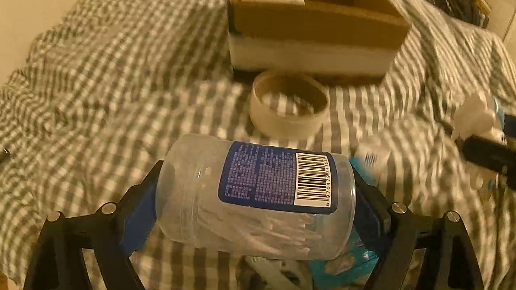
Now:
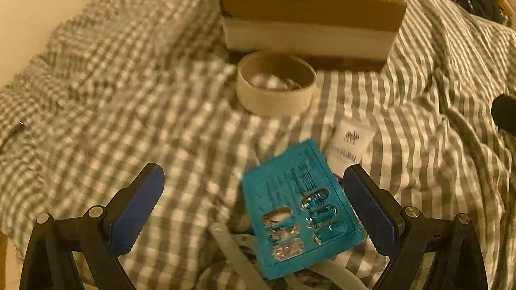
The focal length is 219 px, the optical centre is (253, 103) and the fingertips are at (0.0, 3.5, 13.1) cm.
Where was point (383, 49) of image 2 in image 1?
[384, 66]
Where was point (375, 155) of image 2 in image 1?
[390, 173]
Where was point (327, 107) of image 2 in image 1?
[340, 127]
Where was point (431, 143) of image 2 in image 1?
[432, 154]
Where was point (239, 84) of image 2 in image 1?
[253, 108]
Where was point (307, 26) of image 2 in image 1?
[314, 45]
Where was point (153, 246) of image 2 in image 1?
[189, 284]
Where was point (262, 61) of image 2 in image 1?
[273, 82]
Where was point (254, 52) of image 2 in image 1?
[263, 71]
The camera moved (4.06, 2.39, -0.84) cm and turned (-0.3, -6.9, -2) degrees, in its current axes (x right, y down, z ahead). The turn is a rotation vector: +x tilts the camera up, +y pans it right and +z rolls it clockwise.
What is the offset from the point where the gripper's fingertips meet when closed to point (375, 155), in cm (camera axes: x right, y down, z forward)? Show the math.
Same point in image 1: (390, 173)
Lens distortion: too large to triangulate
Depth by eye ≈ 15.7 cm
Right of the camera ≈ 10.1 cm
Down from the camera ≈ 4.3 cm
From the fingertips = (right, down, depth) - fingertips = (10.1, 4.3, 15.7) - (0.0, 3.5, 13.1) = (10.1, 0.8, 2.6) cm
Is that point where the fingertips would close? no
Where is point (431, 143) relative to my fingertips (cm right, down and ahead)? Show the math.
Same point in image 1: (432, 154)
Lens distortion: too large to triangulate
Depth by eye ≈ 16.0 cm
Right of the camera ≈ 17.5 cm
Down from the camera ≈ 3.9 cm
From the fingertips = (right, down, depth) - fingertips = (17.5, 3.9, 16.0) - (0.0, 3.5, 13.1) = (17.5, 0.4, 2.9) cm
Is that point where the fingertips would close? no
